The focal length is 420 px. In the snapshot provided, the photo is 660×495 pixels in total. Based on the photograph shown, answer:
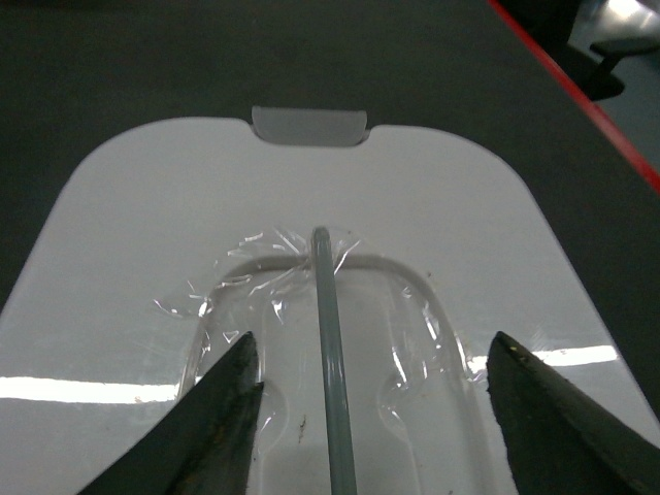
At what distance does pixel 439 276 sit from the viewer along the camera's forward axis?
176 mm

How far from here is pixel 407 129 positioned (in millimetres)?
237

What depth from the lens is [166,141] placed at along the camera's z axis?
20.7cm

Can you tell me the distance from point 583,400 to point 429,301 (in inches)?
3.52

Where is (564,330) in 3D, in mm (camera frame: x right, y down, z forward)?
(90, 29, 167)

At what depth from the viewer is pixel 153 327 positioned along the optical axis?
0.475 feet

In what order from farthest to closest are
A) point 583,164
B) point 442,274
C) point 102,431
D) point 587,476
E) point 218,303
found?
point 583,164
point 442,274
point 218,303
point 102,431
point 587,476

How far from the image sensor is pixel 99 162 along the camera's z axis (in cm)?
19.1

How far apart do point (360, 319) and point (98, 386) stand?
3.56 inches

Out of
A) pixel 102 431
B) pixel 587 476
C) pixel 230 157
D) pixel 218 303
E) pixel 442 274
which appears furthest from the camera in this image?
pixel 230 157

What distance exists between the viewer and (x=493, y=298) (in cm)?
17.3

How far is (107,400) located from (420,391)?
0.100 metres

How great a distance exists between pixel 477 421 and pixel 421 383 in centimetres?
2.2

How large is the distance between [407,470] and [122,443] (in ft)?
0.280

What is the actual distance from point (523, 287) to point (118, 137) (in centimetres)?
20.2

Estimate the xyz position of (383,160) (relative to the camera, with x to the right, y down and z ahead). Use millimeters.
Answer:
(22, -51, 219)

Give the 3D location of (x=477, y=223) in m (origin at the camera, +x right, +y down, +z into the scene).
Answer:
(0.065, -0.017, 0.199)

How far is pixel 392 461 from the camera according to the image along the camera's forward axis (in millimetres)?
131

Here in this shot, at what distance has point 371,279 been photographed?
167 millimetres

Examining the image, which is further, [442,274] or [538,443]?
[442,274]

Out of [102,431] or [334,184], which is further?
[334,184]

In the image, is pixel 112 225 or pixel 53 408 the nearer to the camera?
pixel 53 408

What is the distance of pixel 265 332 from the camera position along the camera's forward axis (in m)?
0.156
